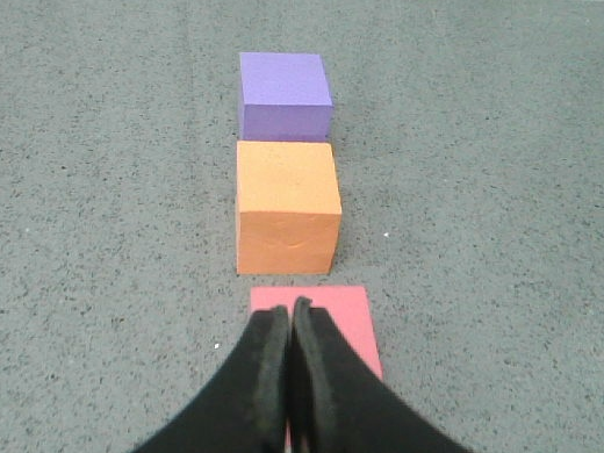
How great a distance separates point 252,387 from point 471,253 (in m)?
0.331

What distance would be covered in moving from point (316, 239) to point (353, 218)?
7.0 cm

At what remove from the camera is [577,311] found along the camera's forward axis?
372 mm

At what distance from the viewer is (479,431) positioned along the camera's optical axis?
1.030 ft

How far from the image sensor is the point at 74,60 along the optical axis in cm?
48.1

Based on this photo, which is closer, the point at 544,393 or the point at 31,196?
the point at 544,393

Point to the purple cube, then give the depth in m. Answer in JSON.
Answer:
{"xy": [285, 94], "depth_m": 0.389}

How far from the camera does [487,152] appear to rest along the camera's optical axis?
1.520 ft

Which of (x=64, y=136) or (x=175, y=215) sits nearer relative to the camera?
(x=175, y=215)

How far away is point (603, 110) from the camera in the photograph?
0.518 metres

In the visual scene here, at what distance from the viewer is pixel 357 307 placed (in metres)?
0.283

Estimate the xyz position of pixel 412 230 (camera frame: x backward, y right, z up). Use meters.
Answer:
(-0.401, 0.078, -0.003)

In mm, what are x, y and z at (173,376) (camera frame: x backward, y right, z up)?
(-313, -70, -82)

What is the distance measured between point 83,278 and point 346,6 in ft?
1.304

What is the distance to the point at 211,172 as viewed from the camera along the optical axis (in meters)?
0.416

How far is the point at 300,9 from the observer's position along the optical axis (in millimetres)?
573

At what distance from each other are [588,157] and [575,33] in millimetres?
200

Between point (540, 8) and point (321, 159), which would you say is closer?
point (321, 159)
